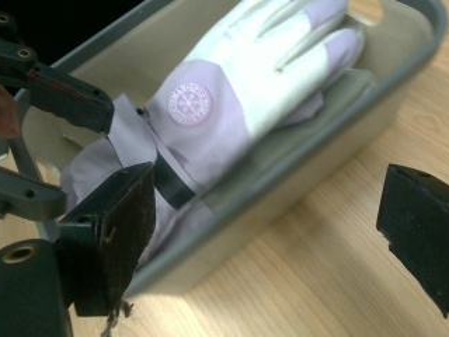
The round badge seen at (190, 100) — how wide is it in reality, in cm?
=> The round badge seen at (190, 100): about 2.9cm.
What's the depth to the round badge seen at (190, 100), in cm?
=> About 20.2cm from the camera.
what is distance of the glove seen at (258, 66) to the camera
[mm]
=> 199mm or so.
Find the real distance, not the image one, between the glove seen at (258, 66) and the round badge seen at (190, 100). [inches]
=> Around 2.0in.
